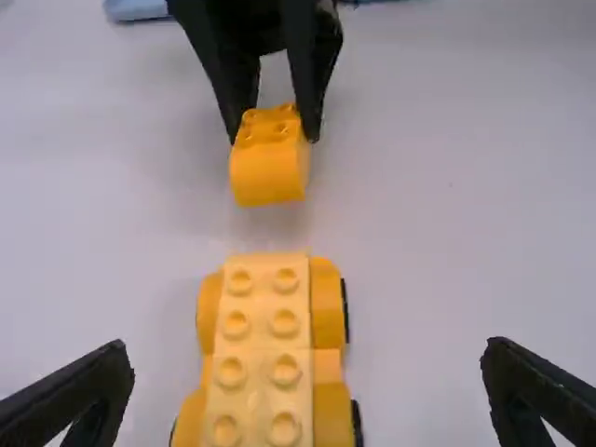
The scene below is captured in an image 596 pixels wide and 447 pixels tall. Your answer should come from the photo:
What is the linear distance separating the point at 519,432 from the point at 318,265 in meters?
0.079

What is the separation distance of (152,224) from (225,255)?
52 mm

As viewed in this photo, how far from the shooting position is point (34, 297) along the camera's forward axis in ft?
0.601

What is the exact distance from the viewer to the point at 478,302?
16.0 cm

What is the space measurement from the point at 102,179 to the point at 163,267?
9.2cm

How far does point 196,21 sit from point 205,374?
152 millimetres

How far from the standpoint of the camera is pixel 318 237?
0.625 ft

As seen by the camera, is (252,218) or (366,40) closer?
(252,218)

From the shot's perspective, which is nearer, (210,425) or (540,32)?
(210,425)

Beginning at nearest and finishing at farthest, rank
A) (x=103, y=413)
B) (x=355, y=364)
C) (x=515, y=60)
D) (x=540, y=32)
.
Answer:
(x=103, y=413), (x=355, y=364), (x=515, y=60), (x=540, y=32)

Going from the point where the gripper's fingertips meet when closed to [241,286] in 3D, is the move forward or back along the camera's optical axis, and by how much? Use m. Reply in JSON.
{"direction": "forward", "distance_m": 0.034}

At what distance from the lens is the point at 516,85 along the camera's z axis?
10.19 inches

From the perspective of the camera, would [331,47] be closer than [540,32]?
Yes

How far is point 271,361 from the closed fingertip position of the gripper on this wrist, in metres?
0.023

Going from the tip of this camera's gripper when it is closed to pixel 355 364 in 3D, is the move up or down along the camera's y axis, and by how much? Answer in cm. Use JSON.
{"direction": "down", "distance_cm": 2.2}

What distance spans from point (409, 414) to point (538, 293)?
0.264ft

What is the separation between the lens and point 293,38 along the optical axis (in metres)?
0.157

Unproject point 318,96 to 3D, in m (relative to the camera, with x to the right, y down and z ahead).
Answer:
(0.006, -0.062, 0.172)

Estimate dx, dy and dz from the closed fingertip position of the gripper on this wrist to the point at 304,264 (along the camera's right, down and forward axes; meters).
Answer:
(-0.001, -0.021, 0.039)

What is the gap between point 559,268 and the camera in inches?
6.56

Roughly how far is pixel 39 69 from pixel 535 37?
447 mm

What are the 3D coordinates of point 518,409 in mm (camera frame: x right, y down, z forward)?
(48, 41, 82)

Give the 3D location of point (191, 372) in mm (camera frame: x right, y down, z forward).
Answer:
(-48, 62, 153)

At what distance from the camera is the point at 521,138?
224mm

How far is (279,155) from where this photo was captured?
0.153 metres

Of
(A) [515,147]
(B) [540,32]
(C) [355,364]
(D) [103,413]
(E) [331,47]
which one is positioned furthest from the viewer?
(B) [540,32]

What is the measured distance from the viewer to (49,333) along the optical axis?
17.0cm
